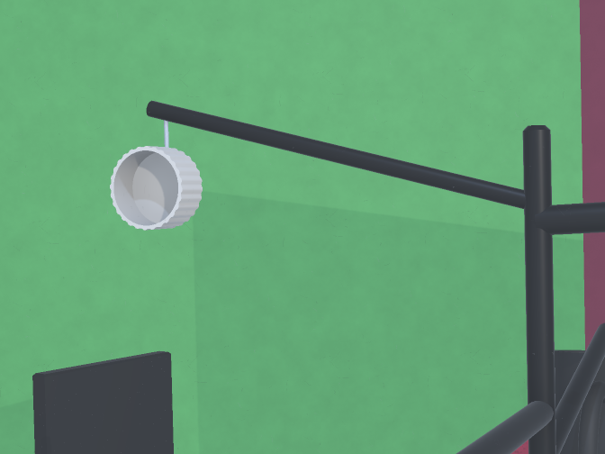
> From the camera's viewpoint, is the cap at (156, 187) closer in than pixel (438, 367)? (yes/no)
yes
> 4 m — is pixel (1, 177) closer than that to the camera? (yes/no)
yes
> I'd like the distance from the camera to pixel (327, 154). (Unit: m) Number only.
0.48
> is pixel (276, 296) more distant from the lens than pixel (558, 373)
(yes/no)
yes
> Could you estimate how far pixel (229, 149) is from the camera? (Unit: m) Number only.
2.63
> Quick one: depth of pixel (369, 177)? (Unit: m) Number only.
2.63
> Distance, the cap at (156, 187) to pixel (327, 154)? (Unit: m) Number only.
0.09
